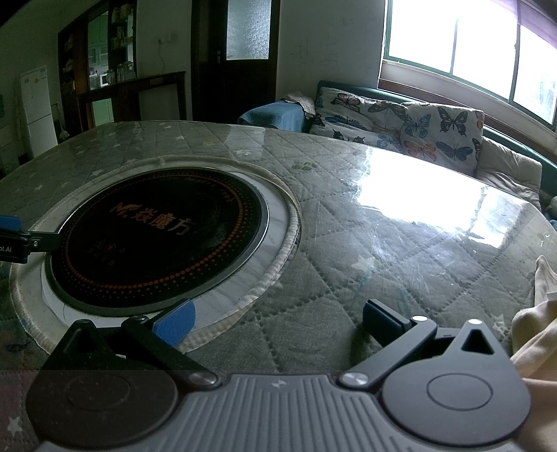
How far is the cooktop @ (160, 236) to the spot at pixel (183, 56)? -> 8.3 ft.
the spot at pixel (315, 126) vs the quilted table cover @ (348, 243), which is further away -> The spot at pixel (315, 126).
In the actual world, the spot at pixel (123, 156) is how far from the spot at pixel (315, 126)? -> 4.4 ft.
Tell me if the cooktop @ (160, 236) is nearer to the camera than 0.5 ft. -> No.
